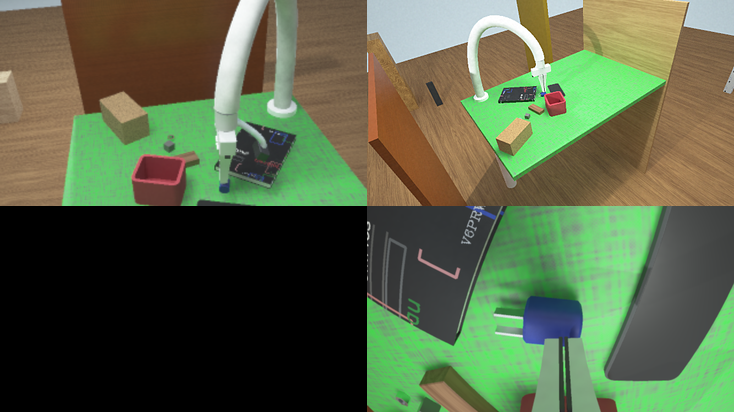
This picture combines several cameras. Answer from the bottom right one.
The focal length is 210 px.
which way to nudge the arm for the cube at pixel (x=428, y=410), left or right left
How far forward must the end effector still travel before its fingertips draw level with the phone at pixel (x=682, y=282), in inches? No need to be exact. 1
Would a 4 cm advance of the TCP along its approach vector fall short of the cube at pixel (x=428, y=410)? No
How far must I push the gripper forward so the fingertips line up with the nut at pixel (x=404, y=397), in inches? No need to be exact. 1
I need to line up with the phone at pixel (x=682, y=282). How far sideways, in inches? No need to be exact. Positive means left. -3
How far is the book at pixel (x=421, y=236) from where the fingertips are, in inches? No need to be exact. 4
